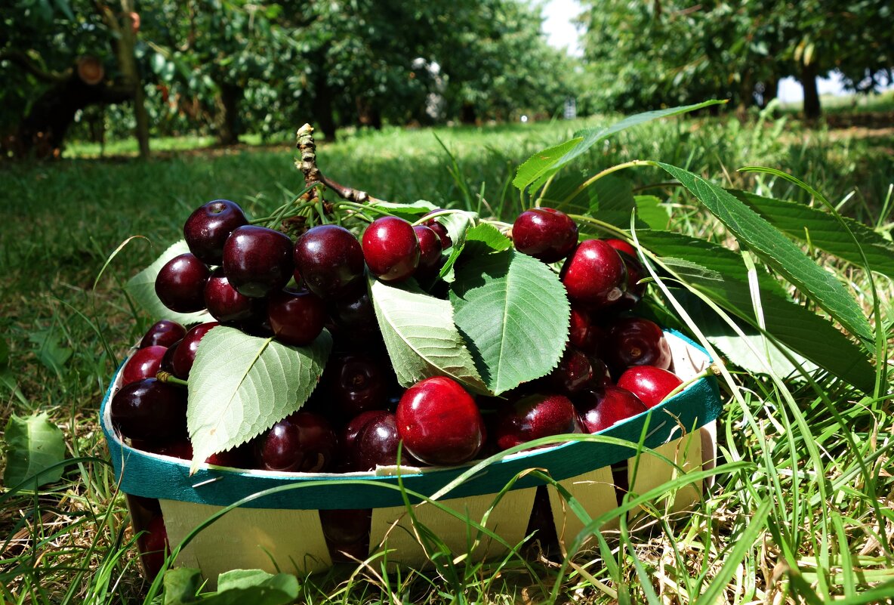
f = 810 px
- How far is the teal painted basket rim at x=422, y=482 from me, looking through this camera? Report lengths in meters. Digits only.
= 0.235
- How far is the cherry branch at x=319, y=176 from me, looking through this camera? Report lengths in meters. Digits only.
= 0.312
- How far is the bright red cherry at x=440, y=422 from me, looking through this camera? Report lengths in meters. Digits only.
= 0.237
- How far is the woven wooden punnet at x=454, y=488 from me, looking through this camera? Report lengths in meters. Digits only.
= 0.238
